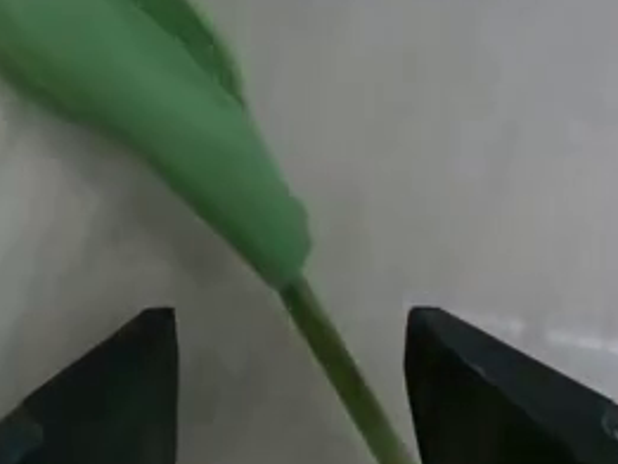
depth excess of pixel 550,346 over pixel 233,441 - 2.4 centimetres.
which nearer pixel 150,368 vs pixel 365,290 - Pixel 150,368.
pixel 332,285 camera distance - 12.8 centimetres.
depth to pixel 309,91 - 13.0 centimetres.
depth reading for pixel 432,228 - 13.6 centimetres.
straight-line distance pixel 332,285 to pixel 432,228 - 2.1 centimetres.
